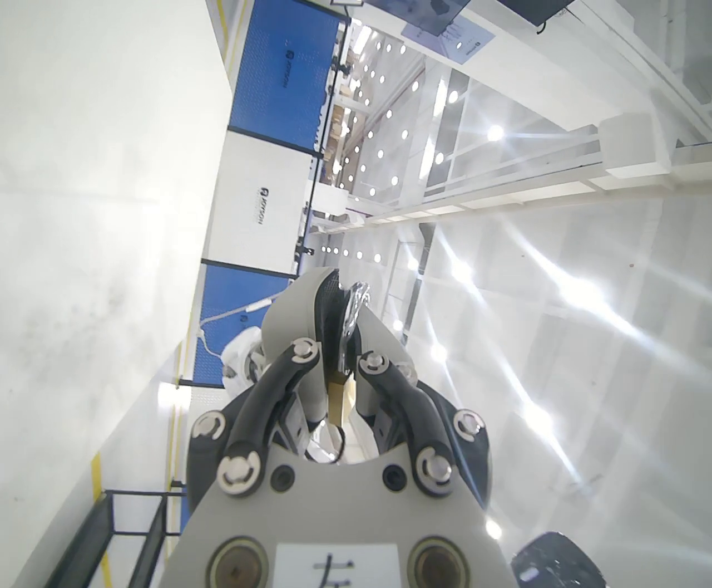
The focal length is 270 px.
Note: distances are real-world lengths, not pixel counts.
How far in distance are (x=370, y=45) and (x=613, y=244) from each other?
800.9 centimetres

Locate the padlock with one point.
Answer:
(337, 397)

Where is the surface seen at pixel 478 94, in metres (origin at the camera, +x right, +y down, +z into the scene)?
(3.041, -4.584, 5.835)

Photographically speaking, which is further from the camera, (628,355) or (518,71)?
(628,355)

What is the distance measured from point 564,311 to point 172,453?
738.9 cm

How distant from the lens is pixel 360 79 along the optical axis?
7701mm

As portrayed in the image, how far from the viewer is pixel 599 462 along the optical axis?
4.806m

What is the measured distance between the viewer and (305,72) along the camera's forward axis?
2.840 metres

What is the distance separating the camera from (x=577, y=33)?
255.0 centimetres

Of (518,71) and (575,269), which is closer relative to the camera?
(518,71)

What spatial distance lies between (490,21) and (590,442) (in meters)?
7.087

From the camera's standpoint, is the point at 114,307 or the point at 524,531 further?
the point at 524,531

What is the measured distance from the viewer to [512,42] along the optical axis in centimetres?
251.8

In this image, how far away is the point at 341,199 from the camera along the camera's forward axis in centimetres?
763.3

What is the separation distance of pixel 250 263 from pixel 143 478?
2501 millimetres

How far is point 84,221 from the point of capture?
0.686 ft

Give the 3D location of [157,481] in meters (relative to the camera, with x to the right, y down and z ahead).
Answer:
(-2.279, 2.250, 3.026)

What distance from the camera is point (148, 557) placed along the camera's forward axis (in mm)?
1462
